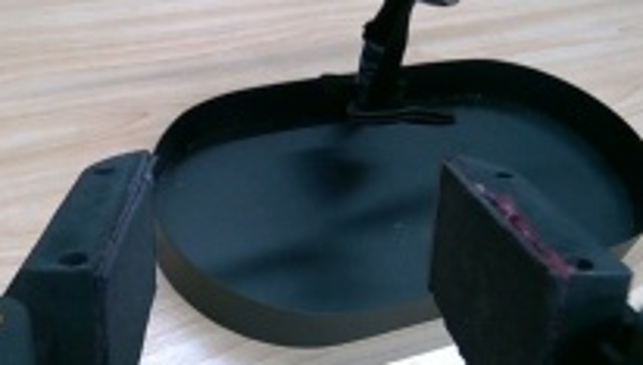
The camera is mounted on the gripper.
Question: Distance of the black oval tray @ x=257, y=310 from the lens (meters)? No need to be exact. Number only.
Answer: 0.30

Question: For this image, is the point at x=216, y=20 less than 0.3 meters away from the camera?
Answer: Nope

